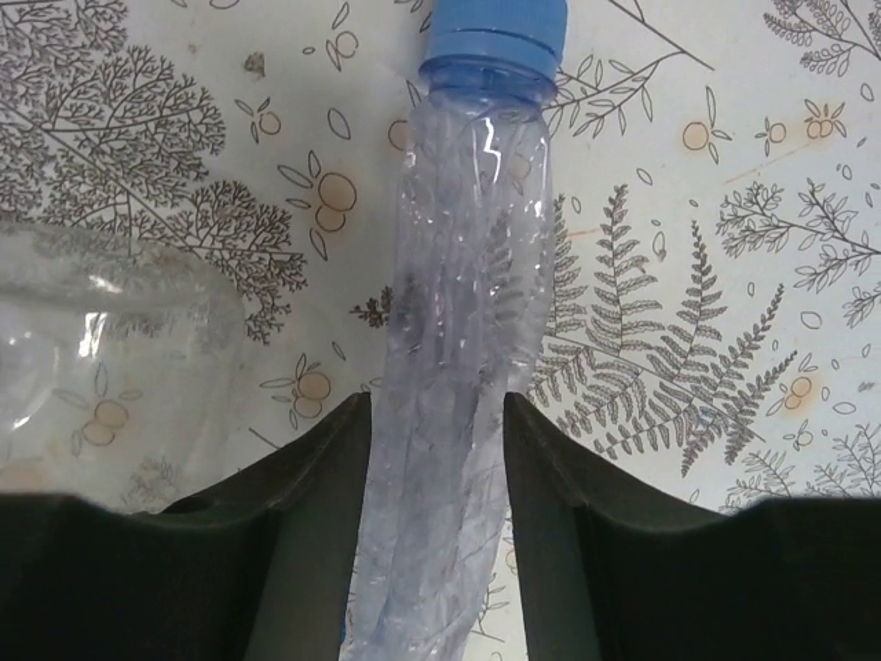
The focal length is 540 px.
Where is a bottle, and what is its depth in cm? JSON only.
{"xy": [472, 285], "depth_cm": 15.6}
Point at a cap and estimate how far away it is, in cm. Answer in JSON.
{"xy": [521, 33], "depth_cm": 11.6}
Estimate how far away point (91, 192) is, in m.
0.141
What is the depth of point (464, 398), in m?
0.168
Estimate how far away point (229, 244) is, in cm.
15.1
